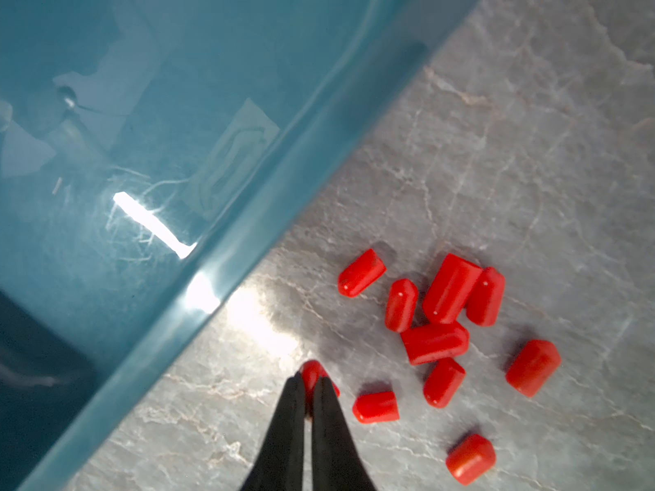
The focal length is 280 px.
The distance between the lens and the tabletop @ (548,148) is 9.6 cm.
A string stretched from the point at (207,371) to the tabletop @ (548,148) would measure 14.9 cm.
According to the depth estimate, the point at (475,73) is 9.0 cm from the camera.
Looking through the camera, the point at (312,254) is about 10.4 cm away.
